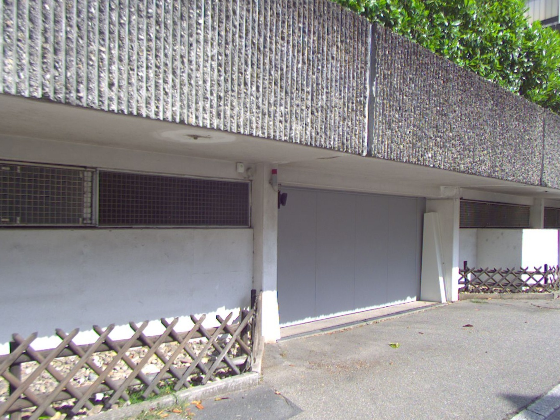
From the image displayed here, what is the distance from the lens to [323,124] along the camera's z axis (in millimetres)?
4094

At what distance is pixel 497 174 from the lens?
665 cm

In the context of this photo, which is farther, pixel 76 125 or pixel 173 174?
pixel 173 174

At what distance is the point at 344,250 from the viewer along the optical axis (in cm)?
760

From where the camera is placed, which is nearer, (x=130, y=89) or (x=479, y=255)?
(x=130, y=89)

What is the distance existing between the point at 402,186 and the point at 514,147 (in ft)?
6.12

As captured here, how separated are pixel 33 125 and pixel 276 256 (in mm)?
3212

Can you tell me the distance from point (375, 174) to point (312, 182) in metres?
1.32

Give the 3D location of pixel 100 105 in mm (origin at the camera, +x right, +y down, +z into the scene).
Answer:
(-1110, -621, 2746)

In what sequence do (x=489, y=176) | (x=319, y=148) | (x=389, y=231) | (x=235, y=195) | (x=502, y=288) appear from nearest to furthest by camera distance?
(x=319, y=148)
(x=235, y=195)
(x=489, y=176)
(x=389, y=231)
(x=502, y=288)

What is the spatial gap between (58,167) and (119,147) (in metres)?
0.63

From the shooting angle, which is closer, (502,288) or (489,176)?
(489,176)

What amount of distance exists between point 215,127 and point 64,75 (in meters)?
1.11

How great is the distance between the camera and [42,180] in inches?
164

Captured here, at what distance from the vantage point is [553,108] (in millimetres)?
8639

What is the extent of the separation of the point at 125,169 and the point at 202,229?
1105 mm

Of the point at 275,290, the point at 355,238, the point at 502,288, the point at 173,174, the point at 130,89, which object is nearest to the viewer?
the point at 130,89

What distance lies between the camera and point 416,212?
914 centimetres

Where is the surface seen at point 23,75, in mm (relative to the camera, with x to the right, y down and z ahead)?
(-1434, -721, 2470)

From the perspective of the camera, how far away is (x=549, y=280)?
32.5 ft

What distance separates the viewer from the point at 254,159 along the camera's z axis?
557 centimetres

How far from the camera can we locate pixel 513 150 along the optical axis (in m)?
7.02

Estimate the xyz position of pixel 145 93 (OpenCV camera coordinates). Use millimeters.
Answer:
(-889, -741, 2951)
